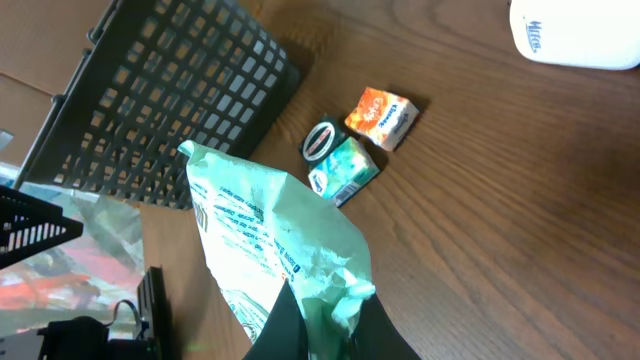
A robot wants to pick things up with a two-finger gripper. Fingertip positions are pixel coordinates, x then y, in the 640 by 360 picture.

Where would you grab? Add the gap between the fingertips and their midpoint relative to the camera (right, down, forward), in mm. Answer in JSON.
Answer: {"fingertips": [[379, 155], [416, 101]], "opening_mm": 71, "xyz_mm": [88, -55, 357]}

